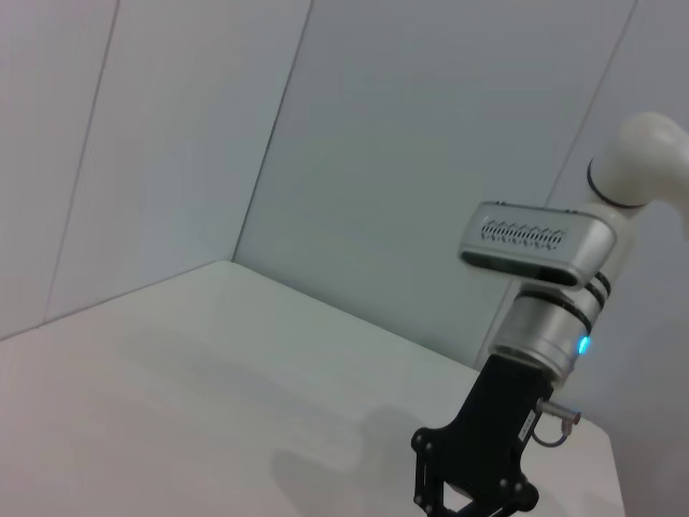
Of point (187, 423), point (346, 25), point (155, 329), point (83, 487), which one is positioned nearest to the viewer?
point (83, 487)

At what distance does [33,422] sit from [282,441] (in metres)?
0.205

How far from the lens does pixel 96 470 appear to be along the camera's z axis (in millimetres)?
478

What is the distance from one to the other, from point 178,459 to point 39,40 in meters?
0.331

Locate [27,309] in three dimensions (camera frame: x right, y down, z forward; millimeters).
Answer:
(-279, 44, 597)

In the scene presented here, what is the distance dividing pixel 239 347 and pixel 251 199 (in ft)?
0.953

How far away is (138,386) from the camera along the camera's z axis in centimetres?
59.3

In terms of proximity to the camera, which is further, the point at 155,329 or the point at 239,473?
the point at 155,329

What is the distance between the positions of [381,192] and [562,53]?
0.282 meters

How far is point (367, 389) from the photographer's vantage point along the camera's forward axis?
74.4 cm

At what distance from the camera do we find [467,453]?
44.1 cm

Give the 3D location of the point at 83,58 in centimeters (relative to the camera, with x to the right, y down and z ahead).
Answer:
(-20.1, -16.1, 52.5)

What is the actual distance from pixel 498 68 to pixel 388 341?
383mm

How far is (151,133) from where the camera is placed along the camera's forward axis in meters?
0.653

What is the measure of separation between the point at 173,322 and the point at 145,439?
8.67 inches

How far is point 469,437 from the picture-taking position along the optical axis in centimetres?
44.6

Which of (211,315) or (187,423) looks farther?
(211,315)

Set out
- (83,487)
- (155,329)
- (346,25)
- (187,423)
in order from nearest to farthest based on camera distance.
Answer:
(83,487)
(187,423)
(155,329)
(346,25)

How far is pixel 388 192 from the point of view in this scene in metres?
0.899

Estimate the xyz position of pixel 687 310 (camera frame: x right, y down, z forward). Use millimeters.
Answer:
(436, 61, 826)

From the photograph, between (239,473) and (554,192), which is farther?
(554,192)

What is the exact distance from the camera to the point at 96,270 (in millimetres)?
671

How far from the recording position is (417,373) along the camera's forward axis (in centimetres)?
83.4
